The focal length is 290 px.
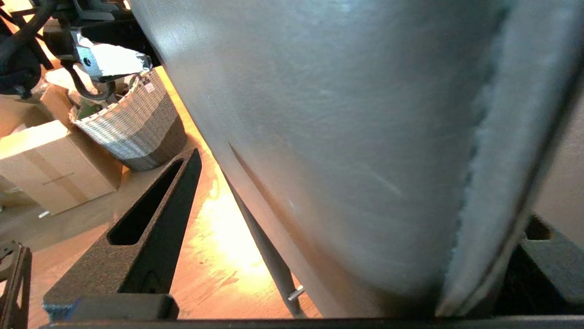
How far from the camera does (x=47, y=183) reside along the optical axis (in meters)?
1.212

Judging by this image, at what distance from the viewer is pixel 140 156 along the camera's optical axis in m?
1.315

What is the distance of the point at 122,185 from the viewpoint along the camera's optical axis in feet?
4.492

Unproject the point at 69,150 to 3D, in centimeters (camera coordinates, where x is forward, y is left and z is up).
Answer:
(115.8, 89.4, 6.0)

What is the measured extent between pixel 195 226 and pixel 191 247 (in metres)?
0.088

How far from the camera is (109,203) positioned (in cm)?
129.6

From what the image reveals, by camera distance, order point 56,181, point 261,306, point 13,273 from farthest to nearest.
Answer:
point 56,181
point 261,306
point 13,273

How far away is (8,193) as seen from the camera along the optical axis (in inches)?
51.12

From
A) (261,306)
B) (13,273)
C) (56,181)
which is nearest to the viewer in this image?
(13,273)

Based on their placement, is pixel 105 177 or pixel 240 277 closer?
pixel 240 277

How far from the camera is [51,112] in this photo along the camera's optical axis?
1092mm

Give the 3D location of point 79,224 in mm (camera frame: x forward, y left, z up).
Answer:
(1247, 922, -251)

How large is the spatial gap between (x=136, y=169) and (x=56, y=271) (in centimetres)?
50.6

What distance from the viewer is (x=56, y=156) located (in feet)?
3.799

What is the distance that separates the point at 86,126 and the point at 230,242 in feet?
2.438

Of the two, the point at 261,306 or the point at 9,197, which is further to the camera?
the point at 9,197

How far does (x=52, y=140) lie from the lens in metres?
1.119

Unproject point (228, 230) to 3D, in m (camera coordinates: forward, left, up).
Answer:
(1.026, 0.229, -0.225)

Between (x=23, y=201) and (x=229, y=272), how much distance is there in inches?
48.03

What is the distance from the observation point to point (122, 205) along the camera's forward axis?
125.9cm

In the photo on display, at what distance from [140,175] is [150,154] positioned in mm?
134

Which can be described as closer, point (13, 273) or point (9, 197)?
point (13, 273)

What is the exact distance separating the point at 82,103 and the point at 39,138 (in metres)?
0.216
